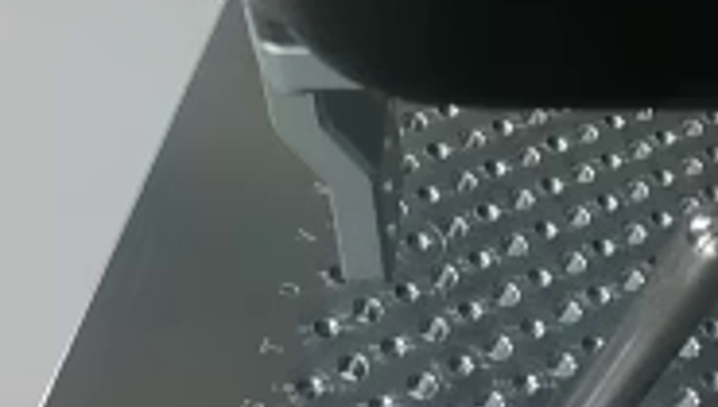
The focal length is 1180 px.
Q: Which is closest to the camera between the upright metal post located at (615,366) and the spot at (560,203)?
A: the upright metal post located at (615,366)
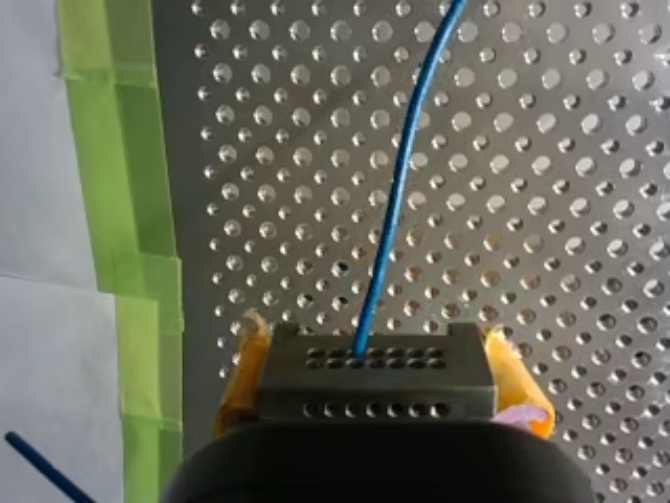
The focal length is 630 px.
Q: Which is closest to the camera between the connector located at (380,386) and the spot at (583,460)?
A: the connector located at (380,386)
